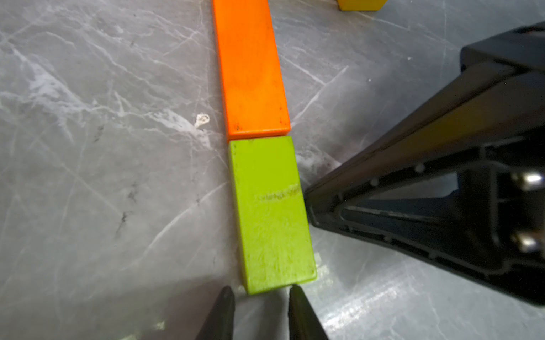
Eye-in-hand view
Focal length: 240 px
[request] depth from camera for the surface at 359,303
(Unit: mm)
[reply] 112 millimeters
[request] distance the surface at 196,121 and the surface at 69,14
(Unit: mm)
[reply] 81 millimeters
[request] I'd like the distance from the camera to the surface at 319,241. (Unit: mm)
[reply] 114 millimeters
